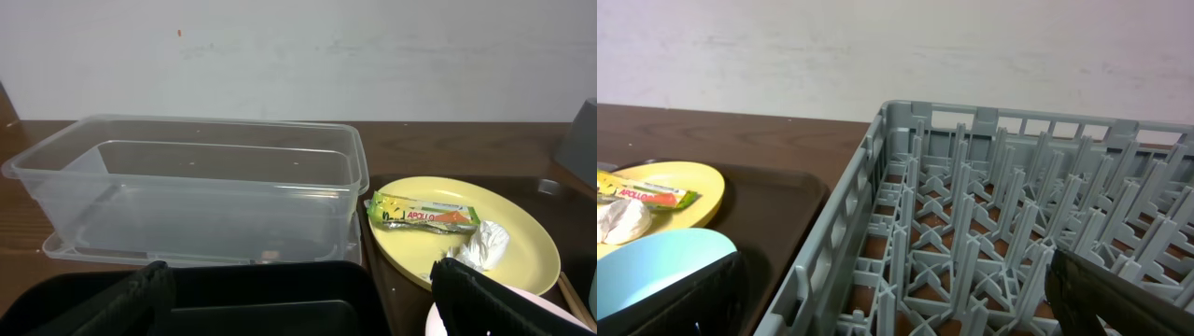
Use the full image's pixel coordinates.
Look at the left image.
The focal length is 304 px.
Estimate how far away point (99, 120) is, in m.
0.357
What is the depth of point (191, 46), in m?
0.528
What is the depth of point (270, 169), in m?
0.383
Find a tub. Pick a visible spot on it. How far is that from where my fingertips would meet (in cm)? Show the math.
Where the fingertips would meet: at (297, 275), depth ≈ 9.5 cm
Tub: at (195, 187), depth ≈ 25.3 cm
Forward = object depth - fingertip depth = 25.3 - 9.5 = 15.8 cm
Right of the fingertips ≈ -8.7 cm
Down from the fingertips ≈ -1.8 cm
Straight-line distance = √(forward² + right² + down²) = √(15.8² + (-8.7)² + (-1.8)²) = 18.1 cm
